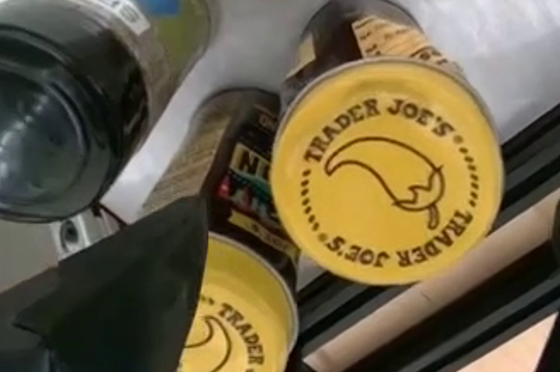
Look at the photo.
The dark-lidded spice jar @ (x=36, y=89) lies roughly 7 cm from the fingertips.
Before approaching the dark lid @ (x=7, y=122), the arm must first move 7 cm to the left and 2 cm up.
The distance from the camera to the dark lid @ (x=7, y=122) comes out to 11 cm.
